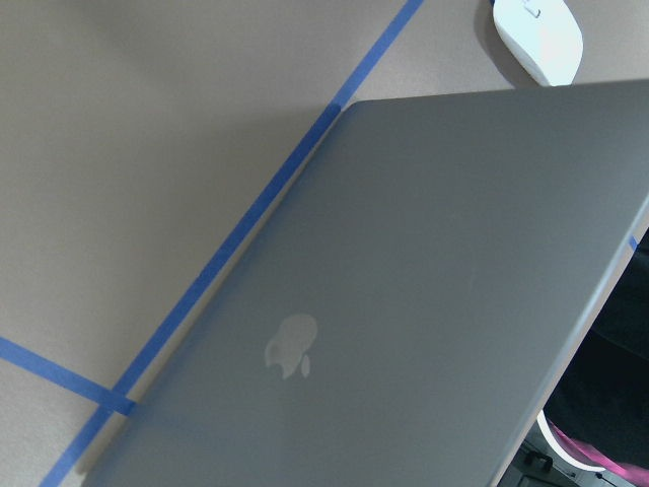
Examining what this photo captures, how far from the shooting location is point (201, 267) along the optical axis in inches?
11.74

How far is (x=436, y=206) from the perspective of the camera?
209mm

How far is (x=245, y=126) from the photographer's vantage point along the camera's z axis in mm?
296

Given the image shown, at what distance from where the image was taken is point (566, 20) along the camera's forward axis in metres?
0.39

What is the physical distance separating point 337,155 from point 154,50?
0.398ft

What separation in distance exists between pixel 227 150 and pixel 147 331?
0.12 meters

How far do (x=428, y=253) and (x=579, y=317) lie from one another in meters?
0.07

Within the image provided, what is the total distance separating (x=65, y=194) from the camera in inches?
10.01

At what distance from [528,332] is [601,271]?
2.9 cm

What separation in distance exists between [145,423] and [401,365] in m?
0.17

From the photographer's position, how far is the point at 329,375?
0.20m

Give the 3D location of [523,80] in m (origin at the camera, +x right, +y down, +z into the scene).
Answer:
(0.172, -0.142, 0.405)

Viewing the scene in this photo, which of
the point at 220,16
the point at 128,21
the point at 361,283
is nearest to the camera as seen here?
the point at 361,283

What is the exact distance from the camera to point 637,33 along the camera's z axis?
47.6 centimetres

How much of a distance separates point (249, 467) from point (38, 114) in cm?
20.3

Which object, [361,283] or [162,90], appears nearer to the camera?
[361,283]

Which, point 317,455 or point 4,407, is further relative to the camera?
point 4,407

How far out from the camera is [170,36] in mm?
266

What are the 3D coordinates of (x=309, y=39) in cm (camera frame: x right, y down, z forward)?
(-1.0, -13.5, 30.7)

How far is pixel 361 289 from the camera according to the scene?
211 mm

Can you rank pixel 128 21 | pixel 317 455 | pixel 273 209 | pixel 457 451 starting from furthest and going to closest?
pixel 273 209
pixel 128 21
pixel 317 455
pixel 457 451

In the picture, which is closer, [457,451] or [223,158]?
[457,451]

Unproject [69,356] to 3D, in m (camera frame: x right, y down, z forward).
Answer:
(-0.146, 0.064, 0.270)
